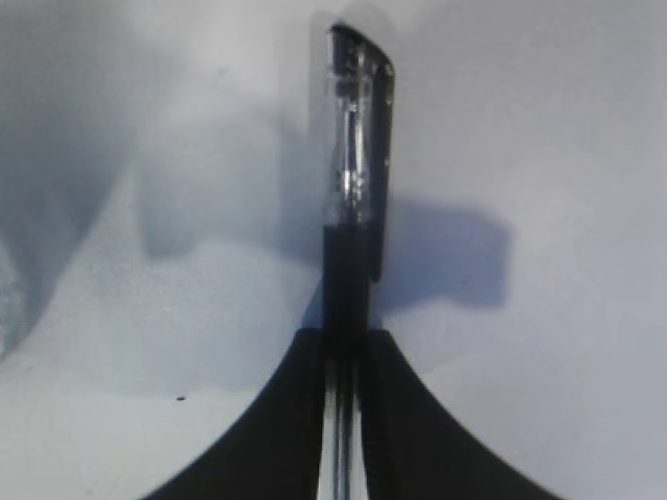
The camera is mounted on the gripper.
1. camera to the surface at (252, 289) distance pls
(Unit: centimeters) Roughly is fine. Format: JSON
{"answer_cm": 11}
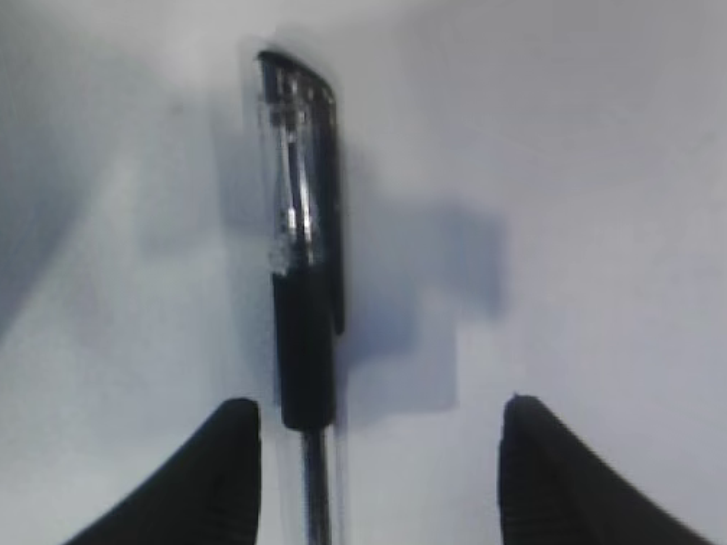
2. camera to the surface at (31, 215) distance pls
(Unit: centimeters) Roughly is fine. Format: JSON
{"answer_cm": 12}
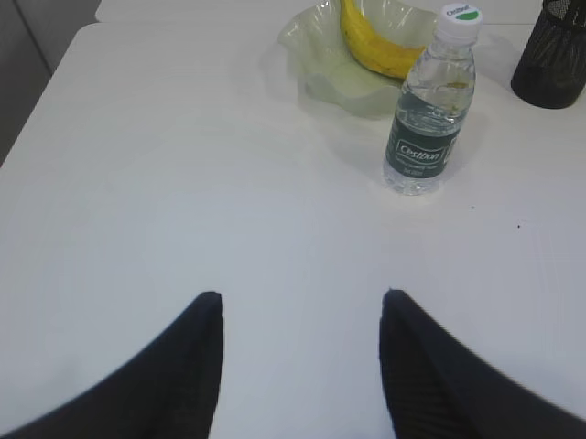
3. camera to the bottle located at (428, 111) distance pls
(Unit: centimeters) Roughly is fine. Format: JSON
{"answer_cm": 38}
